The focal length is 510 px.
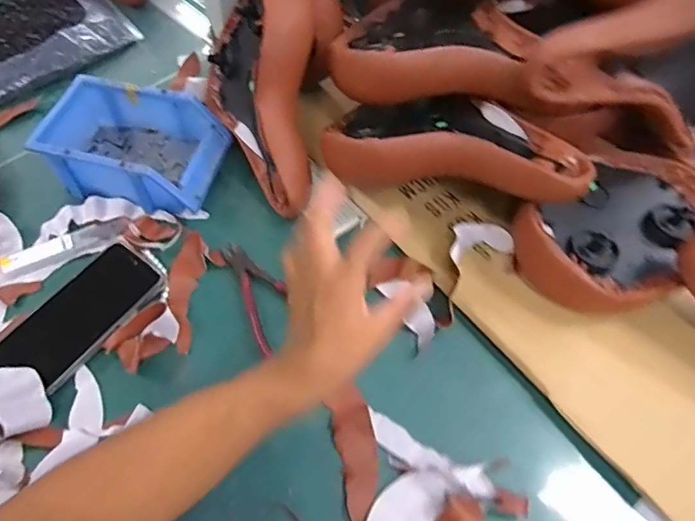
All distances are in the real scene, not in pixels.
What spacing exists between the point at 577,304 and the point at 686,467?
146 millimetres

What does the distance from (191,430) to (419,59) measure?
367mm

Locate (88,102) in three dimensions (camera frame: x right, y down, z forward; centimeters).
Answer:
(-29.8, -18.1, 55.4)

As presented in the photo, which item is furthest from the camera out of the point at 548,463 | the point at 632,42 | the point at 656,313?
the point at 656,313

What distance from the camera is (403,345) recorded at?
1.586 ft

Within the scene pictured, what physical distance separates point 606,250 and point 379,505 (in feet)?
0.962

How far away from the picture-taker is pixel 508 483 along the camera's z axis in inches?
16.60

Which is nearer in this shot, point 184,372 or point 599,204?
point 184,372

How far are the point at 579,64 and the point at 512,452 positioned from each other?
31.3 centimetres

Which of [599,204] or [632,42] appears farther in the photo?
[599,204]

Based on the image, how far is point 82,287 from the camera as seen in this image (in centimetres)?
47.2

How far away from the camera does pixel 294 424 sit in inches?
17.44

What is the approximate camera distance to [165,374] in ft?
1.482

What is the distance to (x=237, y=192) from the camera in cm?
56.1

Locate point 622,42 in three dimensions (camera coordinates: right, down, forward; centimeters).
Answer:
(19.9, -15.9, 39.2)

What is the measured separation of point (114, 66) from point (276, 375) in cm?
57.1

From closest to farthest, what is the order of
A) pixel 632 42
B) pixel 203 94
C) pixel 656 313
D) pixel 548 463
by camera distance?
pixel 632 42, pixel 548 463, pixel 656 313, pixel 203 94

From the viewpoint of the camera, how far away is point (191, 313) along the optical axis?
48.4 cm

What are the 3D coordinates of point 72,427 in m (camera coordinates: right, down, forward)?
(-0.237, 0.144, 0.415)

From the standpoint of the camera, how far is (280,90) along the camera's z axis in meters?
0.491

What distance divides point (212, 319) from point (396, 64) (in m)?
0.298

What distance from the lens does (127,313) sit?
459 millimetres
